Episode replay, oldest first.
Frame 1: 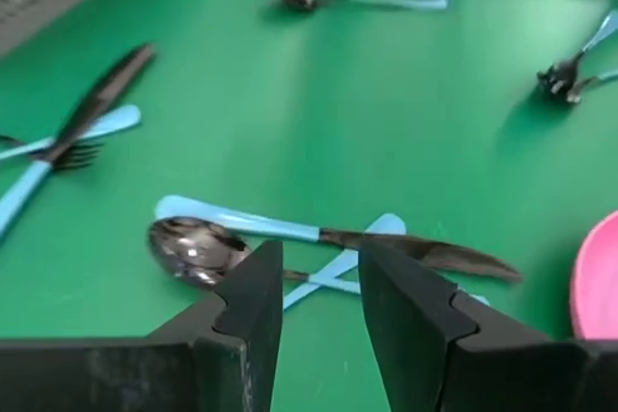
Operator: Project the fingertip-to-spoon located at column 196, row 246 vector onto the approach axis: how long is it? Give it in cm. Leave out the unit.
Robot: 9.8
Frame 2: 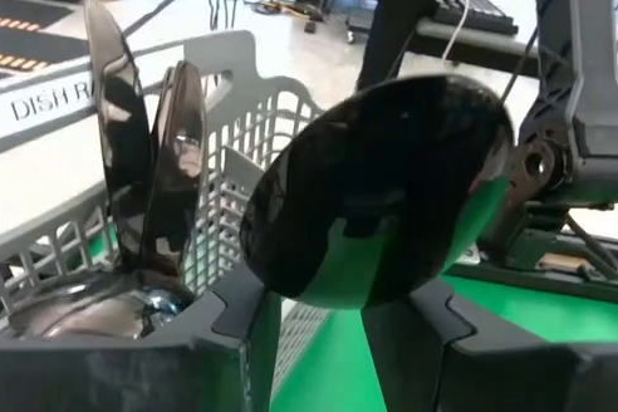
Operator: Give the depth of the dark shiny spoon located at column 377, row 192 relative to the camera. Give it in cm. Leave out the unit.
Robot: 6.2
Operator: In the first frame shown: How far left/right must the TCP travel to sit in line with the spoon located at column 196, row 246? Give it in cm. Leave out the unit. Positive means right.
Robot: -5.9
